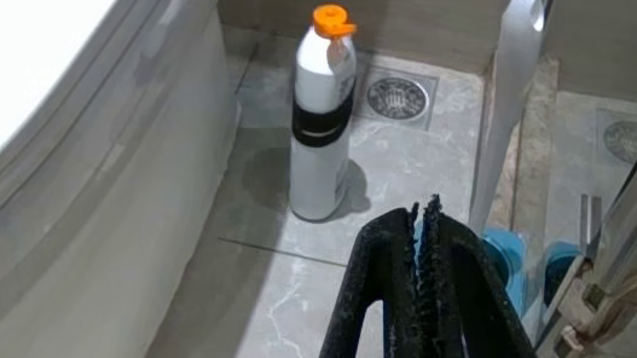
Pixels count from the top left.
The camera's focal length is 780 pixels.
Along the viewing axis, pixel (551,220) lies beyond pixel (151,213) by 12.4cm.
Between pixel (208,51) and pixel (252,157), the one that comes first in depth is pixel (208,51).
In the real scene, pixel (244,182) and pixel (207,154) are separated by 6.8cm, point to point.
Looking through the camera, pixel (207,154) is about 76.8cm away.
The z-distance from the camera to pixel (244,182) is 82.1cm.
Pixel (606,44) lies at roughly 85.8cm from the camera.
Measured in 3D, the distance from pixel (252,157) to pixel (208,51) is 16.5cm.
